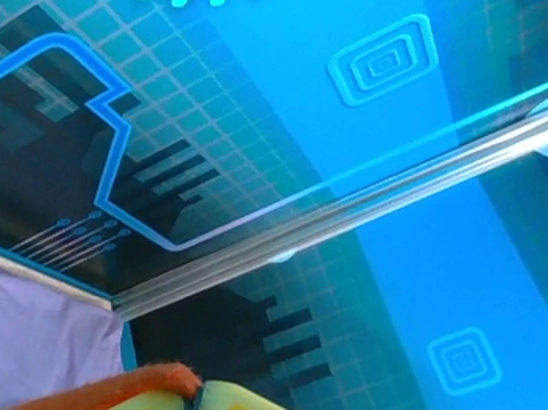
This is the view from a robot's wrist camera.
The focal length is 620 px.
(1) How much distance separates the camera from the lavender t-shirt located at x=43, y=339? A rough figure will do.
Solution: 756mm
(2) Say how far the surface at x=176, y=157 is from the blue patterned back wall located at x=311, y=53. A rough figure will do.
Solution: 208mm
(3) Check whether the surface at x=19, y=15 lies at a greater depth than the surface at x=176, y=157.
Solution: No
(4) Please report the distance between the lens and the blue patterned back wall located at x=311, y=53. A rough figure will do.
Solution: 659mm
